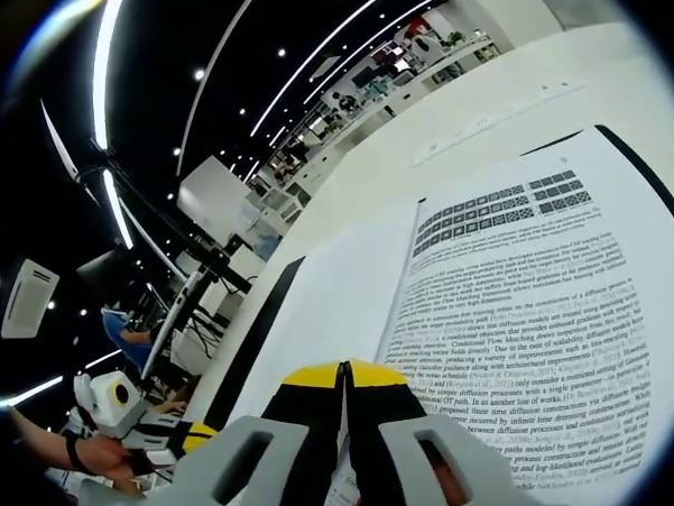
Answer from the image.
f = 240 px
Question: Which is the closer of the two, the surface at 430,313 or the surface at 332,253?
Answer: The surface at 430,313

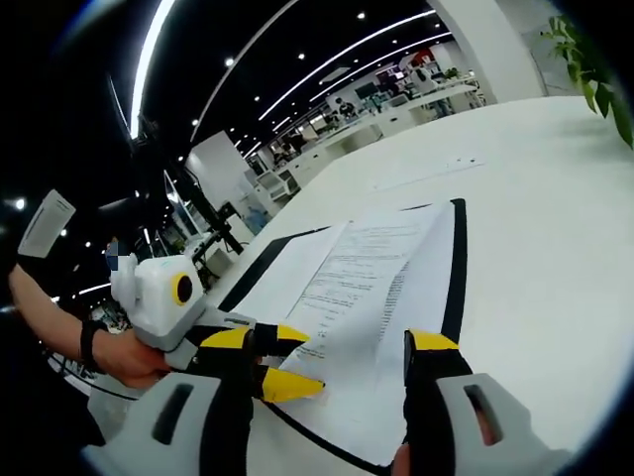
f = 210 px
Question: Which is the closer of the two, the surface at 435,183 or the surface at 457,304?
Answer: The surface at 457,304

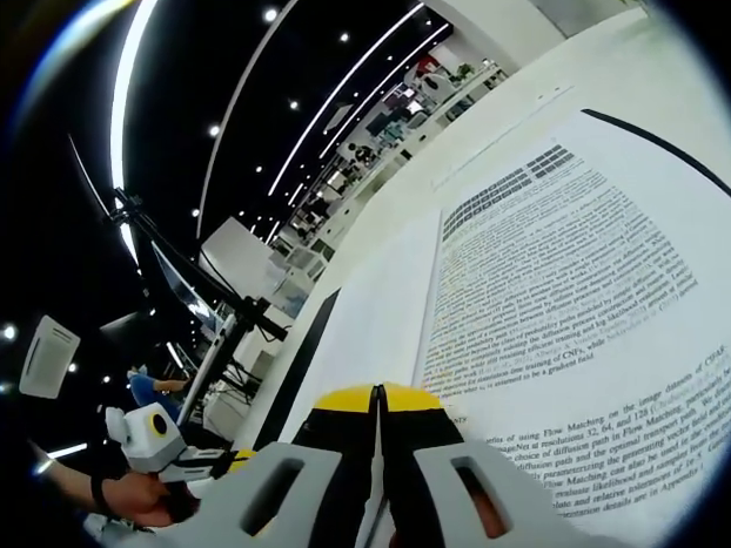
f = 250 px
Question: Which is the closer of the two, the surface at 369,92 or the surface at 380,351?
Answer: The surface at 380,351

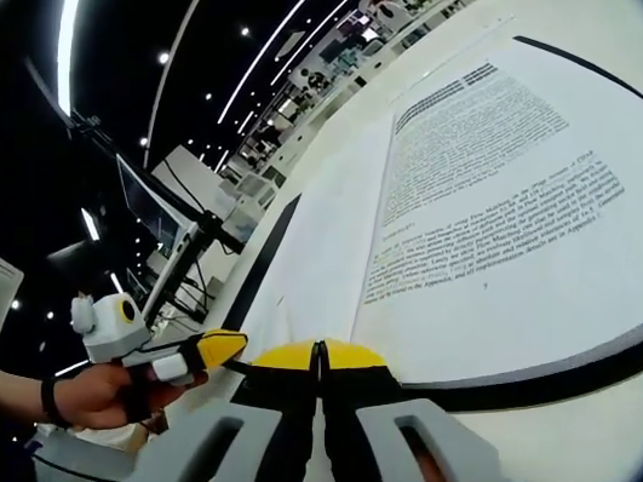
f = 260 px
Question: Which is the closer of the two, the surface at 251,36 or the surface at 352,294?
Answer: The surface at 352,294

